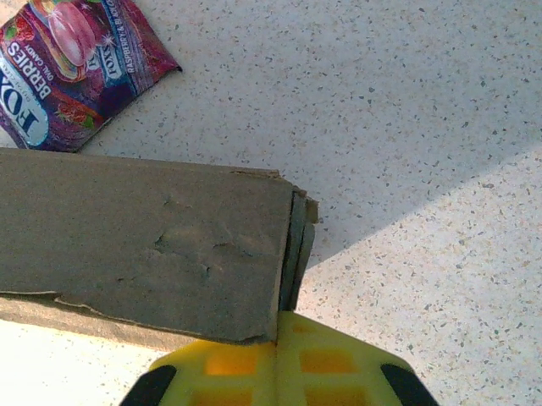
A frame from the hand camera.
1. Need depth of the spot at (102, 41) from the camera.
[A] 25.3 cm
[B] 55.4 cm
A
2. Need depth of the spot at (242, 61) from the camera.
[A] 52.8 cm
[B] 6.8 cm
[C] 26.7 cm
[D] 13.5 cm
C
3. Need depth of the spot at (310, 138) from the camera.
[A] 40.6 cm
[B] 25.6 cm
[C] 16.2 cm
B
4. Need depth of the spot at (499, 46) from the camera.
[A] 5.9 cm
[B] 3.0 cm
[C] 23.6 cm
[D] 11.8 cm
C
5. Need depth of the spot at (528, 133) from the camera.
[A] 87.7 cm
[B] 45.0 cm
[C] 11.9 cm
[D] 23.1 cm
D
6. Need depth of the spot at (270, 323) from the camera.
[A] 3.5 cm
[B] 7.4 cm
B
